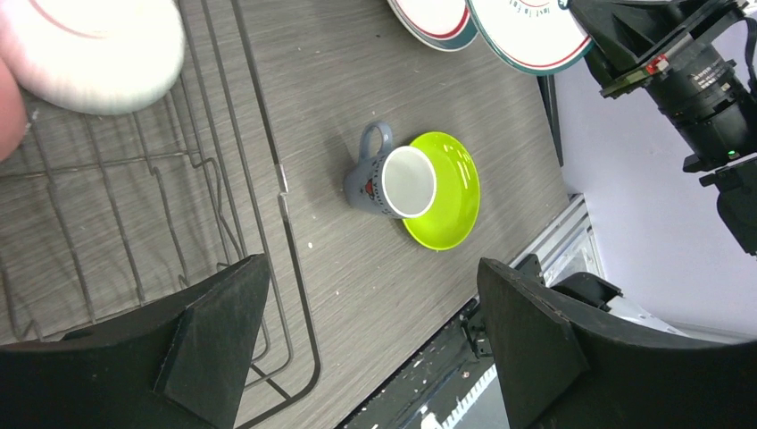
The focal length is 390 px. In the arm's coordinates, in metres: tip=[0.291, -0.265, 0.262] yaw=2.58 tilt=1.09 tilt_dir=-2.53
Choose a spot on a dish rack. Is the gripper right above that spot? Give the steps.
Dish rack: at (135, 212)
Where the gripper would land: (211, 255)
Error right in the picture ≈ -0.061 m
Error up in the picture ≈ 0.036 m
Picture right, in the arm's axes = (cos(yaw), sin(yaw)) = (cos(2.58), sin(2.58)) = (-0.846, 0.533)
Picture up, in the arm's axes = (-sin(yaw), cos(yaw)) = (-0.533, -0.846)
Move = error right · picture right + error up · picture up = -0.061 · (-0.846, 0.533) + 0.036 · (-0.533, -0.846) = (0.032, -0.063) m
Target = tip + move = (0.291, -0.265) + (0.032, -0.063) = (0.323, -0.328) m
Distance to move = √(0.032² + (-0.063)²) = 0.071 m
Lined up (within 0.02 m)? 0.071 ≥ 0.02, so no
